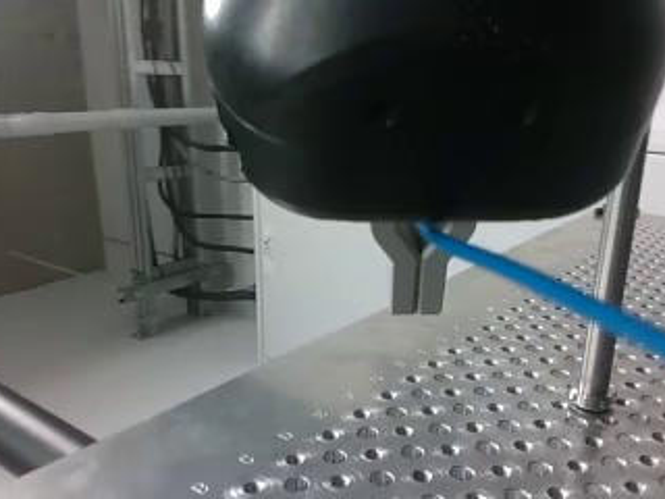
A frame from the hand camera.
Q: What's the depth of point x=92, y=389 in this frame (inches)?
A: 66.1
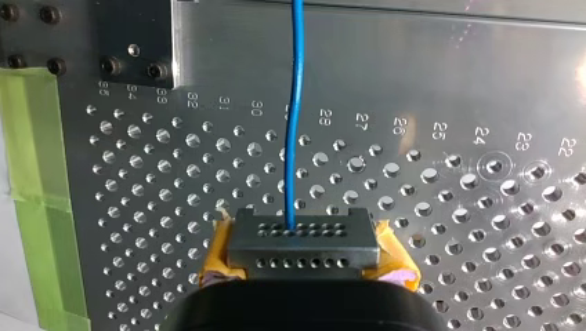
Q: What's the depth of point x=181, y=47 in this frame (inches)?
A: 9.3
